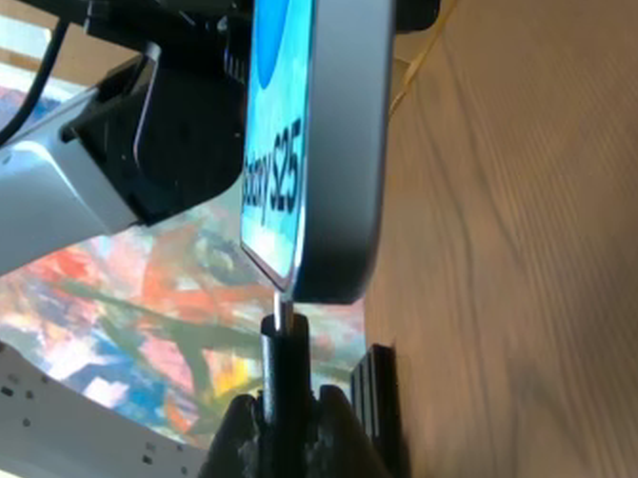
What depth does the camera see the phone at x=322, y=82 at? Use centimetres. About 5.3 cm.
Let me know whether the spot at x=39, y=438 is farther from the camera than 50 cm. No.
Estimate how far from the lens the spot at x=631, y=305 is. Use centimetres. About 35.3 cm.
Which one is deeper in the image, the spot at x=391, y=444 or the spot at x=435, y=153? The spot at x=435, y=153.
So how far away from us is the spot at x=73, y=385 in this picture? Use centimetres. About 136.5 cm.
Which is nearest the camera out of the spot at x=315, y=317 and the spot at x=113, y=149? The spot at x=113, y=149.
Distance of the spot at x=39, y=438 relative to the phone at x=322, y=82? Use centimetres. About 41.3 cm.
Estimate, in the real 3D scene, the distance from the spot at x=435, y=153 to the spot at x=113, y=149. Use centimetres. About 48.0 cm.
